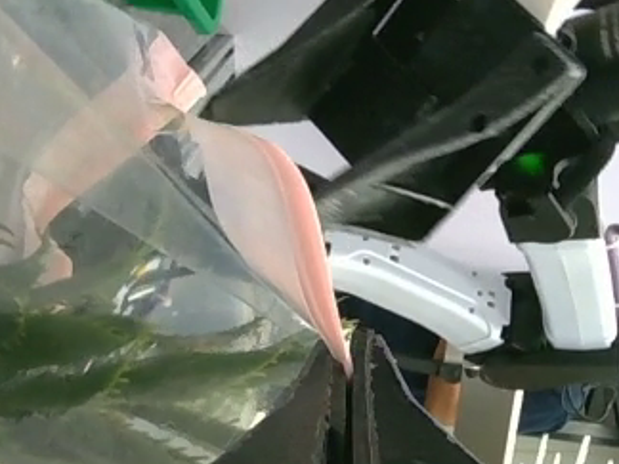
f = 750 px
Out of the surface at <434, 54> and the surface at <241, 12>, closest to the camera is the surface at <434, 54>.
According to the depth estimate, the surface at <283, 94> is 31.9 centimeters from the camera.
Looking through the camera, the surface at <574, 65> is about 27.8 centimeters away.
